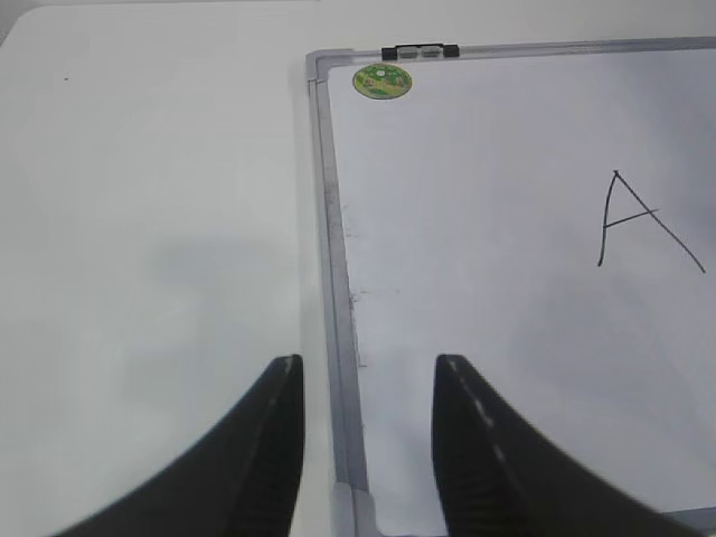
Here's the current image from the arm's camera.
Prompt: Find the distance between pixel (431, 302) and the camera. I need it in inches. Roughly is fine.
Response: 14 in.

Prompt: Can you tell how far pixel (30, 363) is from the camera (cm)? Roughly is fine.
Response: 33 cm.

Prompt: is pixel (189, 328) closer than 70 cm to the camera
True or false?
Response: True.

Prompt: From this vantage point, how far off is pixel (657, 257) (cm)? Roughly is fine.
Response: 37 cm.

